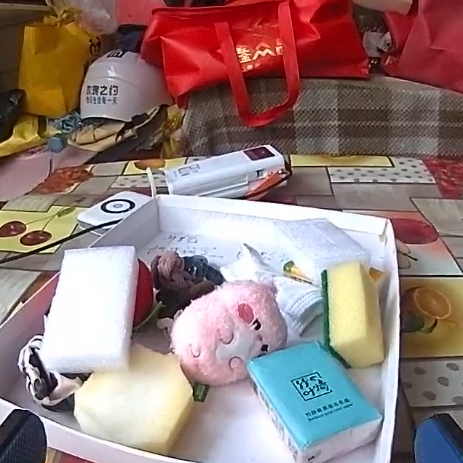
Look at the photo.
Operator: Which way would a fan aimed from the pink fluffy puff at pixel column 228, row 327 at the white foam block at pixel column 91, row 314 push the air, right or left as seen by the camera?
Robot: left
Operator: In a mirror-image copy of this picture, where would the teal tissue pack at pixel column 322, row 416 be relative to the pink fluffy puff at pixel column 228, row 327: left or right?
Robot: left
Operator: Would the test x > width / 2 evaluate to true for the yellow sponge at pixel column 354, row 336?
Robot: yes
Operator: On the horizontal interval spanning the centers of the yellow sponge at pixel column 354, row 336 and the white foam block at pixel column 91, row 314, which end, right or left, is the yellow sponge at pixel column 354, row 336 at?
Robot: right
